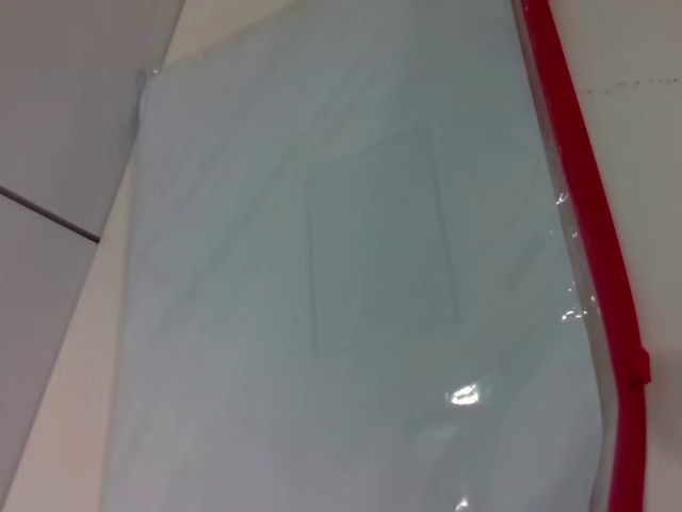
Question: Say whether the zipper at (598, 245) sits closer to the lens than the surface at (109, 131) does.
Answer: yes

Question: If I'm looking through this camera, how far away is the surface at (578, 102) in inches? A rough figure will do. Spell it out.
Answer: ten inches

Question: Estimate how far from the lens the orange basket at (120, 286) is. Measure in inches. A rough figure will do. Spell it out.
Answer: orange basket not found

Question: Point to the bag.
Answer: (342, 276)

Question: In the actual world, the surface at (142, 52) is how far from the surface at (406, 415) in inches? A rough figure will do. Spell it out.
Answer: eleven inches

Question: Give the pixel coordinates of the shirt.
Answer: no shirt in view

